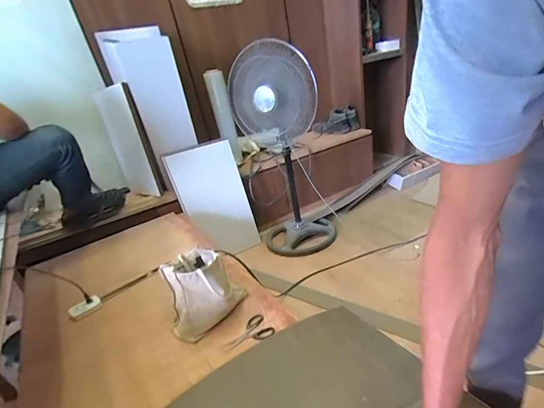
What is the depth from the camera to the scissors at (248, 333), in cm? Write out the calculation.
Edge pixels: (228, 348), (269, 326)
True size across the view ≈ 11.4 cm
Apparent size = √((269 − 228)² + (348 − 326)²) = 47 px
Focal length ≈ 320 px
Distance from the camera = focal length × true size ÷ apparent size = 320 × 11.4 ÷ 47 = 77.6 cm
